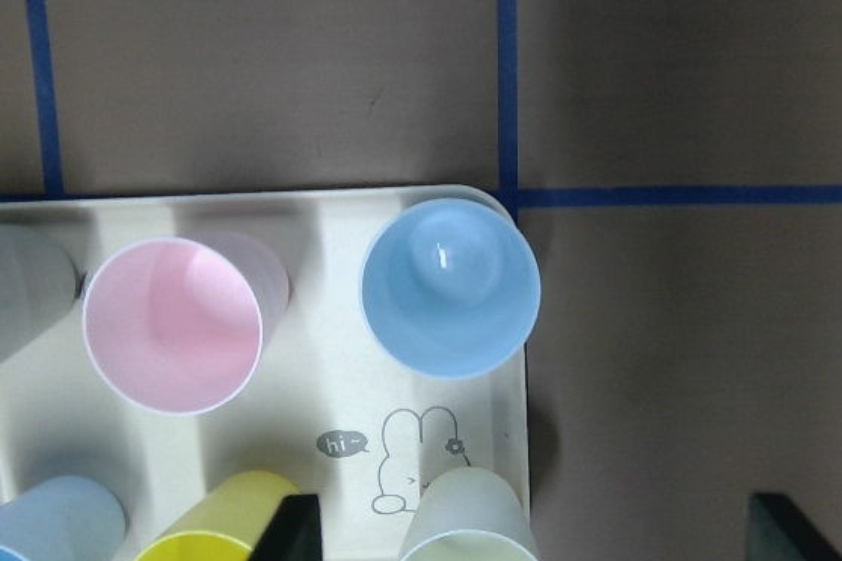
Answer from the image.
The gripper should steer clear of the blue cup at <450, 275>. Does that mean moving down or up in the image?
down
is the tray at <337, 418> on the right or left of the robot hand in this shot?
left
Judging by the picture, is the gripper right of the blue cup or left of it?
right
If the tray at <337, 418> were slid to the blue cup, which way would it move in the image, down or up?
up
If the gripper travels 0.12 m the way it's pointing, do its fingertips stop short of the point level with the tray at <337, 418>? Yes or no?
Yes.
